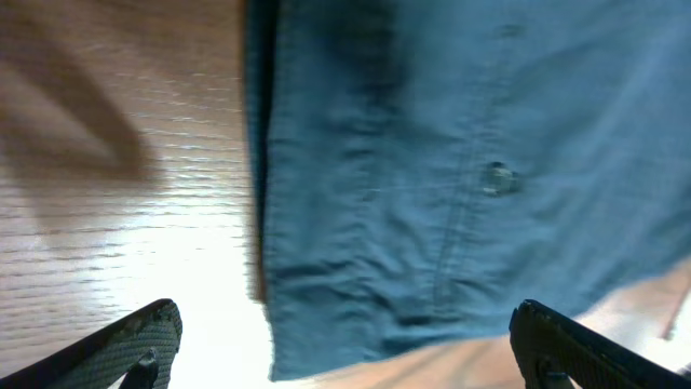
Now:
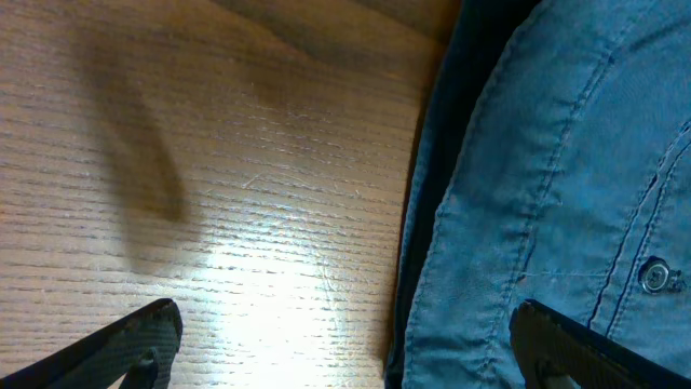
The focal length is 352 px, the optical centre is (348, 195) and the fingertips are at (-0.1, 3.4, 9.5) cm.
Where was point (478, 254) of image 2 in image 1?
[323, 177]
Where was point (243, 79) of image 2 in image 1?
out of view
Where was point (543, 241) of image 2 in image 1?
[387, 157]
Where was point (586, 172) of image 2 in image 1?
[416, 84]
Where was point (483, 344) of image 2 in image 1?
[348, 264]
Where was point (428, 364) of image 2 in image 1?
[295, 293]
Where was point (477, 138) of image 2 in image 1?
[295, 56]
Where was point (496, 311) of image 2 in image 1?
[354, 231]
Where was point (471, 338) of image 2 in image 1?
[335, 261]
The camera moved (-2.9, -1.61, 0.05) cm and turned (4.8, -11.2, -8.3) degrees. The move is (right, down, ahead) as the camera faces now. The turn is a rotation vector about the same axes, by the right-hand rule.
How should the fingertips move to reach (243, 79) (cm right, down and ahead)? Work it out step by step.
Same point in image 1: out of view, so can't triangulate
Depth ≈ 10.7 cm
Right of the camera = (x − centre x) × depth / focal length = (243 − 348) × 10.7 / 352 = -3.2 cm
Down from the camera = (y − centre y) × depth / focal length = (79 − 195) × 10.7 / 352 = -3.5 cm
Offset = (right, down, depth) − fingertips = (-3.2, -3.5, 10.7) − (-0.1, 3.4, 9.5) = (-3.1, -6.9, 1.2) cm
Between the fingers? no
